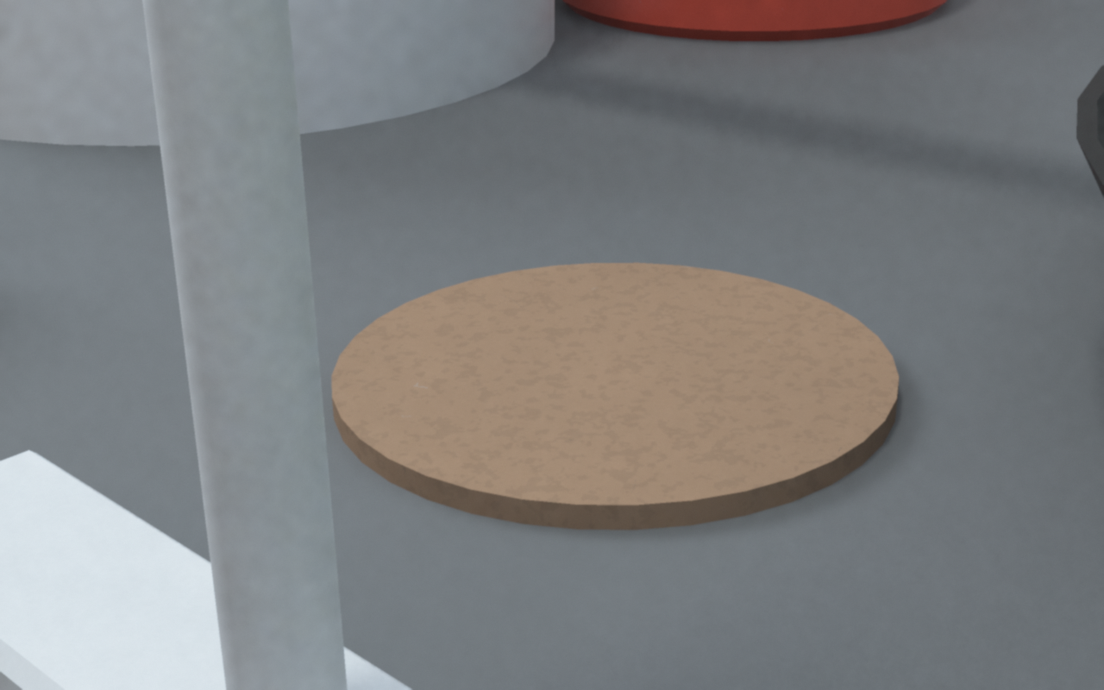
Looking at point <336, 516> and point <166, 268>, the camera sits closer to point <336, 516>.
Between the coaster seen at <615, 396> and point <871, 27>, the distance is 0.25 metres.
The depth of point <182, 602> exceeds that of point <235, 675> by 0.03 metres.
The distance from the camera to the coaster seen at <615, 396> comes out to 0.27 metres.
